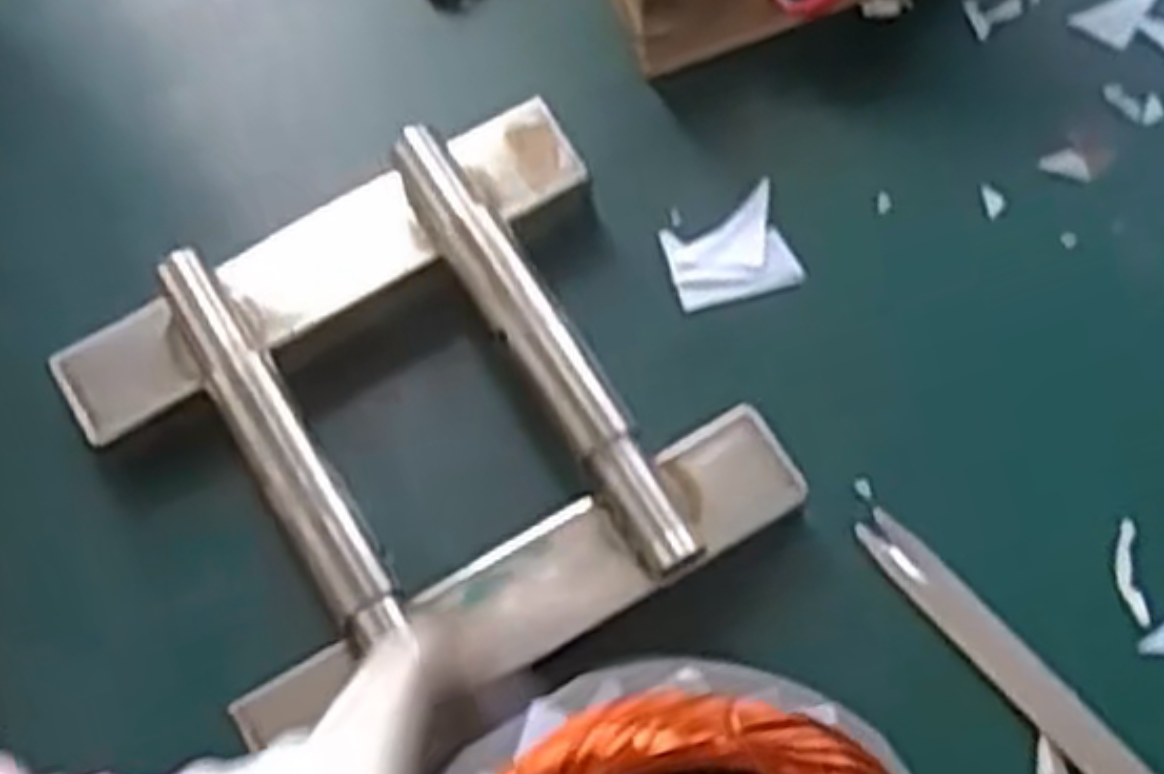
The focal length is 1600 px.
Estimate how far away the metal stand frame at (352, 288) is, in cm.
54.0
